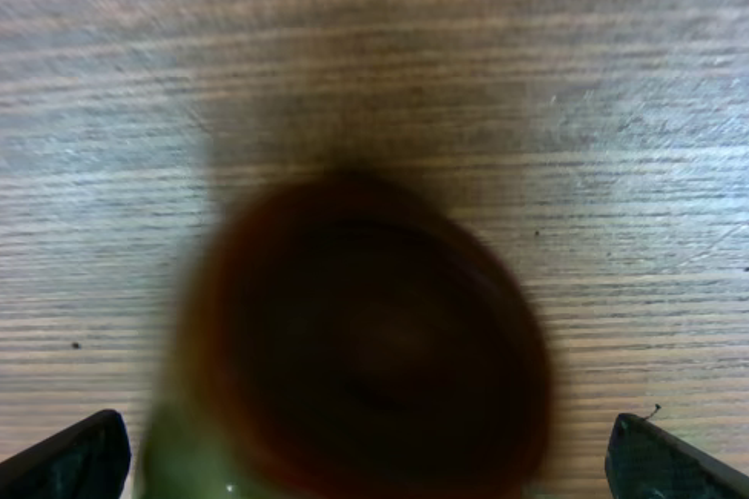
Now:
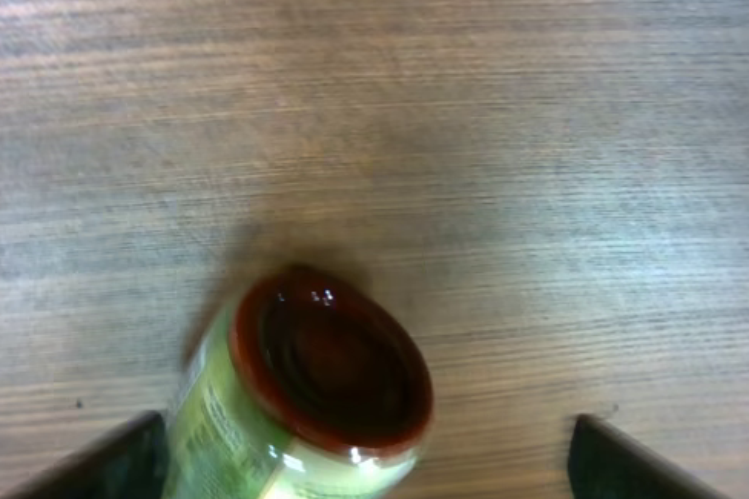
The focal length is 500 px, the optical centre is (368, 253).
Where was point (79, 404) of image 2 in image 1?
[75, 345]
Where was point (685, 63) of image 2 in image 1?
out of view
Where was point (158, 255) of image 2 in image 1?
[144, 147]
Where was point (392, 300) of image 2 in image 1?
[497, 230]
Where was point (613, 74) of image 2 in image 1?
out of view
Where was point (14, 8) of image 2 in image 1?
out of view
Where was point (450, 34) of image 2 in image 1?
out of view
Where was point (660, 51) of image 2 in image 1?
out of view
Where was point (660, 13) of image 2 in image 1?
out of view
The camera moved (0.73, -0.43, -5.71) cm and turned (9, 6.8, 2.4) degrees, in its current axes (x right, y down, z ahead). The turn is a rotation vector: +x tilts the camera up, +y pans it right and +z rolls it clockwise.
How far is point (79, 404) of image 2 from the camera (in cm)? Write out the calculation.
Same point in image 1: (75, 345)
Lens distortion: small
Corrected for the turn = (75, 345) rotated by (-9, -6.8, -2.4) degrees = (-21, 457)
Shift in x = -21 - 79 = -100 px
Pixels from centre = -21 - 368 = -389 px
Depth = (focal length × move right - pixels from centre × move ahead) / shift = (500 × 0.73 - (-389) × (-5.71)) / (-100) = (365 - 2221.19) / (-100) = -1856.19 / (-100) = 18.6 cm
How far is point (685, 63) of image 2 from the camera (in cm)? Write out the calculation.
Same point in image 1: out of view, so can't triangulate
Estimated depth ≈ 13.0 cm
